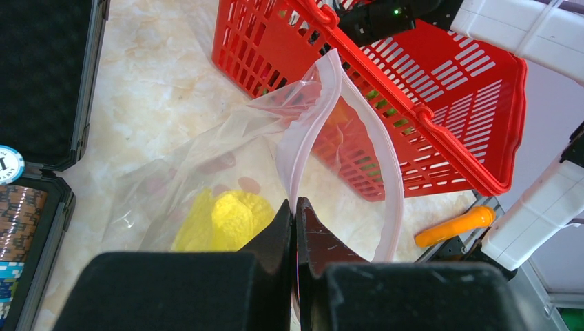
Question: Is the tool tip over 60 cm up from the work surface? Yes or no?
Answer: No.

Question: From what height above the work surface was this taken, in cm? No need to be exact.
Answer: Approximately 43 cm.

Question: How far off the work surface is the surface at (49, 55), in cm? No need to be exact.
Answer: Approximately 11 cm.

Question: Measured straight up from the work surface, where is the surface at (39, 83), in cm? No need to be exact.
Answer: Approximately 9 cm.

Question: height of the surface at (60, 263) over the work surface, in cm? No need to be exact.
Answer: Approximately 0 cm.

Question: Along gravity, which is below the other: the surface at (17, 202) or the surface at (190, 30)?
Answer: The surface at (190, 30).

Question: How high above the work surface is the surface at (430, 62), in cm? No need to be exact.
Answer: Approximately 13 cm.

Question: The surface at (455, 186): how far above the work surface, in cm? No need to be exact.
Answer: Approximately 19 cm.

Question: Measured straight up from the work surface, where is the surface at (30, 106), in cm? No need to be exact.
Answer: Approximately 8 cm.

